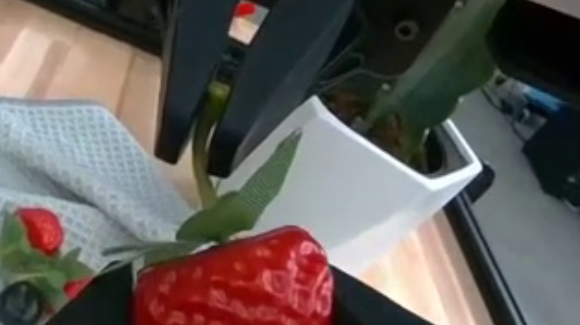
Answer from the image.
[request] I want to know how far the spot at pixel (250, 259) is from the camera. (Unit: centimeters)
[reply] 9
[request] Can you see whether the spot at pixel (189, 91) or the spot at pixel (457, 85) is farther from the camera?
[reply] spot at pixel (457, 85)
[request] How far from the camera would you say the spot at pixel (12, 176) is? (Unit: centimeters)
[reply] 36
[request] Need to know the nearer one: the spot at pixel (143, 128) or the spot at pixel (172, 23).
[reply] spot at pixel (172, 23)
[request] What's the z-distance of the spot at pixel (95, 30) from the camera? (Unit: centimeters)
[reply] 55
